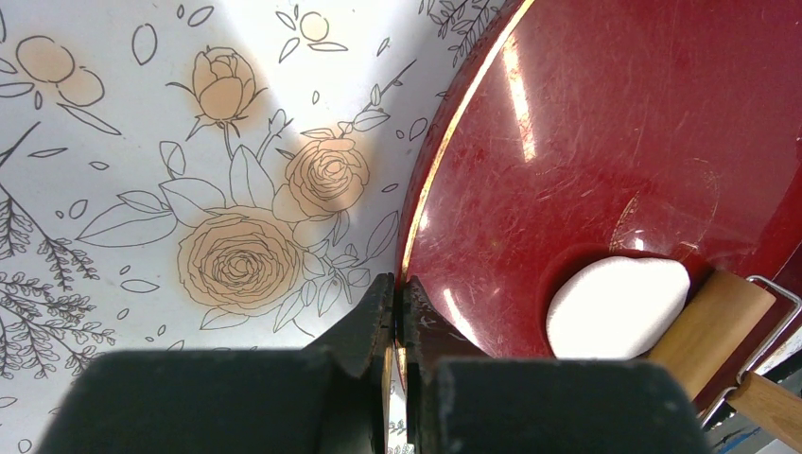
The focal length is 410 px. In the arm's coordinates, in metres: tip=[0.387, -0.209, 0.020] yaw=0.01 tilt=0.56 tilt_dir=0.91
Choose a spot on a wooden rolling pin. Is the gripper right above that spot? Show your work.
Wooden rolling pin: at (730, 303)
Going straight down, the gripper lands at: (388, 269)
Offset right in the image ≈ 0.183 m
Offset up in the image ≈ -0.045 m
Image right, in the arm's axes = (cos(yaw), sin(yaw)) = (cos(0.01), sin(0.01)) = (1.000, 0.010)
Image up, in the arm's axes = (-sin(yaw), cos(yaw)) = (-0.010, 1.000)
Move = offset right × image right + offset up × image up = 0.183 × (1.000, 0.010) + (-0.045) × (-0.010, 1.000) = (0.183, -0.043) m
Goal = tip + move = (0.387, -0.209) + (0.183, -0.043) = (0.570, -0.252) m
Distance to move = √(0.183² + (-0.043)²) = 0.188 m
Lined up (within 0.02 m)? 0.188 ≥ 0.02, so no
